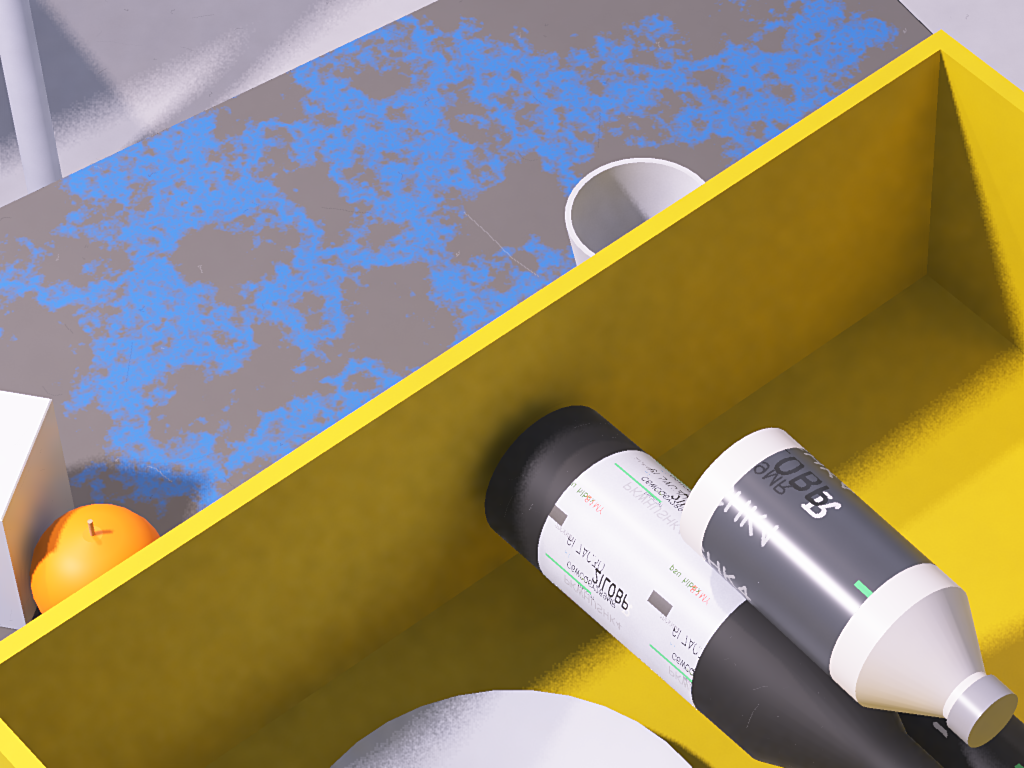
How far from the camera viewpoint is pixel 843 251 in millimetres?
1973

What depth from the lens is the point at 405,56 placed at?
7.113 feet

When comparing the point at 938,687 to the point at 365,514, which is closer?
the point at 938,687

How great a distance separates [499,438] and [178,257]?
292 millimetres

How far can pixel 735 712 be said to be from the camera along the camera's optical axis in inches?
69.19

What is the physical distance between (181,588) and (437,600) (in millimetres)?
192

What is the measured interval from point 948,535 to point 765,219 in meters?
0.184

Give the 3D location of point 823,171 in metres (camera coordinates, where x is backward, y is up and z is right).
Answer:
(-1.913, 0.104, 0.153)

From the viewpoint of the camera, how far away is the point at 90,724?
177.5 centimetres

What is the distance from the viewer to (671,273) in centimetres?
187.6

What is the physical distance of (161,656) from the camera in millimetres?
1781

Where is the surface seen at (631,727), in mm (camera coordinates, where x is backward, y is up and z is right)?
(-1841, -162, 56)

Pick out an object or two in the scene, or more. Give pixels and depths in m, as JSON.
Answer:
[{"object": "bottle", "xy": [843, 585], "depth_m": 1.692}]

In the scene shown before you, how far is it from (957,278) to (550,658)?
1.019 ft

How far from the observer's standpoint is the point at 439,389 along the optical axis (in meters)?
1.801

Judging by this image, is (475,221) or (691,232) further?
(475,221)

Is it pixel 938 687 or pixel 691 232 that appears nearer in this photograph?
pixel 938 687

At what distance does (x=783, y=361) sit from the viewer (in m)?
1.999
